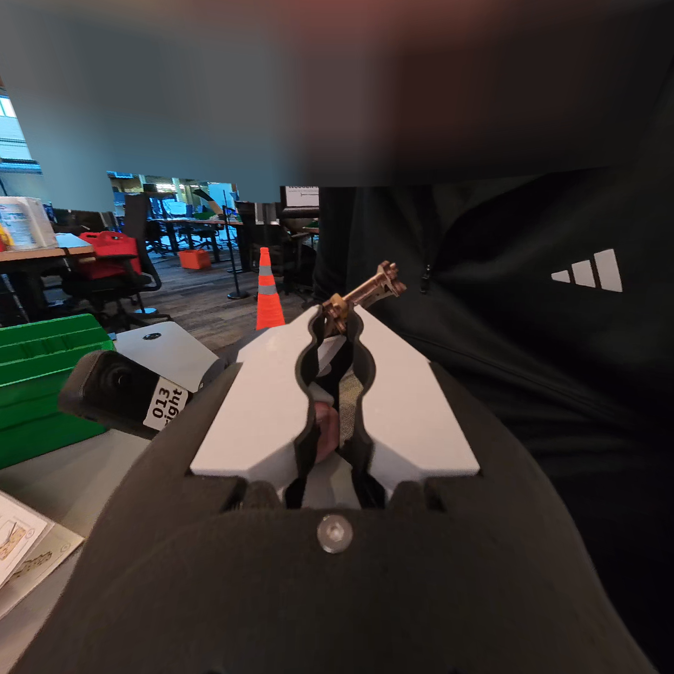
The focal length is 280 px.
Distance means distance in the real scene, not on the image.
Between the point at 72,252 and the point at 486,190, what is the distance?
1.763 metres

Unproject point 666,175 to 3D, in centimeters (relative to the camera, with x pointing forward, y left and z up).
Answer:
(15.6, -18.2, 8.9)

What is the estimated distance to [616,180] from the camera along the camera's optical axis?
0.558 feet

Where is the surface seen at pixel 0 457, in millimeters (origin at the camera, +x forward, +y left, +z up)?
(306, 364, -131)

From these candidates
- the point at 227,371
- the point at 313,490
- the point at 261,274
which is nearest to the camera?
the point at 227,371

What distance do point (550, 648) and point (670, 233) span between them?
22.5 cm

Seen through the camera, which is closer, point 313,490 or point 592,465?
point 592,465

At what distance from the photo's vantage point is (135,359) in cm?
53.2

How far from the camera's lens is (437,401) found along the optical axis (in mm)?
80

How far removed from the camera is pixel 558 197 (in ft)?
0.623

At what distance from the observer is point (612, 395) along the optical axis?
193mm

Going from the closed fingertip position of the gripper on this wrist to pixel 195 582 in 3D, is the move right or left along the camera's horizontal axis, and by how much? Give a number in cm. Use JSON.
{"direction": "left", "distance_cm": 2.2}

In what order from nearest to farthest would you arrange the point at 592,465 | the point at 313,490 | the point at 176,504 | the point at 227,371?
the point at 176,504, the point at 227,371, the point at 592,465, the point at 313,490

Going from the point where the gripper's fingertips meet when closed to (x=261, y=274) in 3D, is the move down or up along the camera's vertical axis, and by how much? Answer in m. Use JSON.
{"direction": "up", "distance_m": 0.378}

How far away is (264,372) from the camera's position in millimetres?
90

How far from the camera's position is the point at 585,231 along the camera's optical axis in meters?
0.183

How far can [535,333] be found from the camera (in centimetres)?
21.2

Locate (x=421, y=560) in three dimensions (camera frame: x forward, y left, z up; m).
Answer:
(0.046, -0.014, -0.036)

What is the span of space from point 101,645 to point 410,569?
4.4 centimetres

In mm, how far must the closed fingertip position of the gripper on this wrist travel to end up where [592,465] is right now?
223

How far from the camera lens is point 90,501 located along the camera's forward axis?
0.903 ft

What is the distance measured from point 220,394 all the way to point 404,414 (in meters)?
0.053

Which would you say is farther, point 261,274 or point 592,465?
point 261,274

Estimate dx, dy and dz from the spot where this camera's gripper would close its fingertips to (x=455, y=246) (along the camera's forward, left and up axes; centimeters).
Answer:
(8.9, -10.1, 6.2)

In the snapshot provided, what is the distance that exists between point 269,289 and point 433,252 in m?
1.663

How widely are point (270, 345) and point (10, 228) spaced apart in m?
1.835

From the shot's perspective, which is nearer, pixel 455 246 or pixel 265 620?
pixel 265 620
